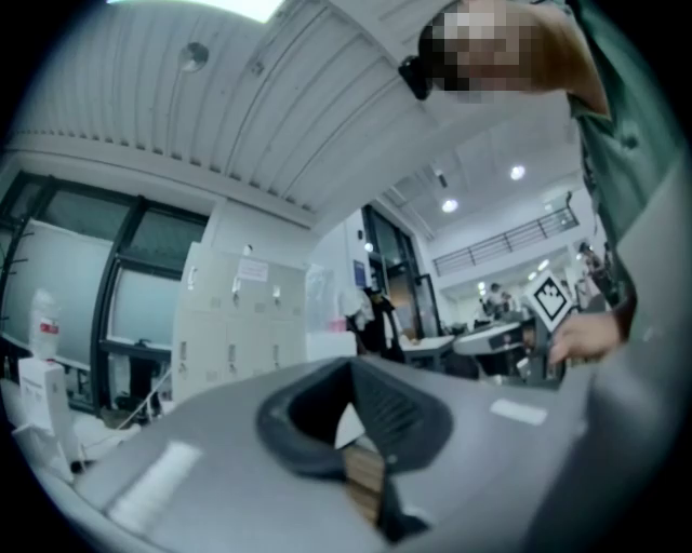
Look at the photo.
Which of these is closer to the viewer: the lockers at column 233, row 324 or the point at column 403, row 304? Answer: The nearer one is the lockers at column 233, row 324.
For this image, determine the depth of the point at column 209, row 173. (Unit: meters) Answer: Maybe 1.256 meters.
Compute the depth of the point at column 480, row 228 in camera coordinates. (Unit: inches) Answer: Around 208.7 inches.
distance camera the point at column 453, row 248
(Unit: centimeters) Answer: Looks like 599.7 centimeters.
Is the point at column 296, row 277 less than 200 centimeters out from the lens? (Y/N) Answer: Y.
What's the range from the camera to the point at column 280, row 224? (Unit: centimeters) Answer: About 189.9 centimeters.
